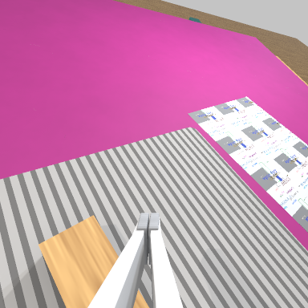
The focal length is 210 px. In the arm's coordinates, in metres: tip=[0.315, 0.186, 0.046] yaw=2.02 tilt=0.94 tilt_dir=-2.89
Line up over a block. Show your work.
Block: pixel (81, 262)
Where the gripper would land if it went straight down: (130, 265)
Gap right in the image: about -0.044 m
Gap up in the image: about -0.006 m
Image right, in the arm's axes = (cos(yaw), sin(yaw)) = (cos(2.02), sin(2.02)) = (-0.434, 0.901)
Image up, in the arm's axes = (-sin(yaw), cos(yaw)) = (-0.901, -0.434)
Move = gap right * image right + gap up * image up = -0.044 * (-0.434, 0.901) + (-0.006) * (-0.901, -0.434) = (0.025, -0.037) m
Goal = tip + move = (0.315, 0.186) + (0.025, -0.037) = (0.340, 0.149) m
Distance to move = sqrt(0.025^2 + (-0.037)^2) = 0.045 m
Lined up before the move (within 0.02 m)? 0.045 >= 0.02, so no
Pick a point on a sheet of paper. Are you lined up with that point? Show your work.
Sheet of paper: pixel (281, 164)
Where the gripper would land if it went straight down: (130, 265)
Gap right in the image: about 0.257 m
Gap up in the image: about 0.185 m
Image right, in the arm's axes = (cos(yaw), sin(yaw)) = (cos(2.02), sin(2.02)) = (-0.434, 0.901)
Image up, in the arm's axes = (-sin(yaw), cos(yaw)) = (-0.901, -0.434)
Move = gap right * image right + gap up * image up = 0.257 * (-0.434, 0.901) + 0.185 * (-0.901, -0.434) = (-0.278, 0.151) m
Goal = tip + move = (0.315, 0.186) + (-0.278, 0.151) = (0.037, 0.337) m
Distance to move = sqrt((-0.278)^2 + 0.151^2) = 0.316 m
Lined up (within 0.02 m)? 0.316 >= 0.02, so no
